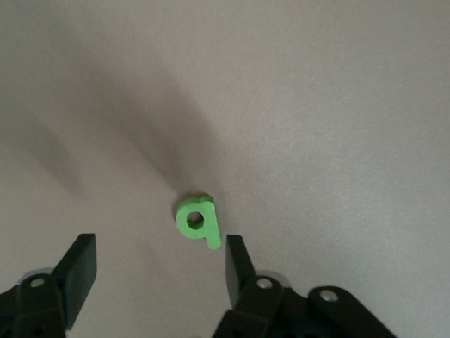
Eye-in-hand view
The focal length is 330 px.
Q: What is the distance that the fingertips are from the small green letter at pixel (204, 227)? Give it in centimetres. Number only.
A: 4
